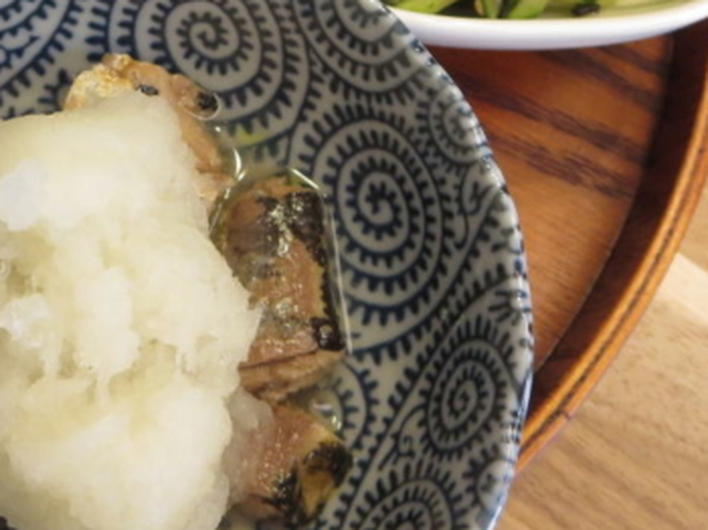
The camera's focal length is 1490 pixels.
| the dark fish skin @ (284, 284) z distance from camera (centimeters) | 23 |
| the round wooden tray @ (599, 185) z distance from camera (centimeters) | 26 |
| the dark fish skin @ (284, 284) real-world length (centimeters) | 3 |
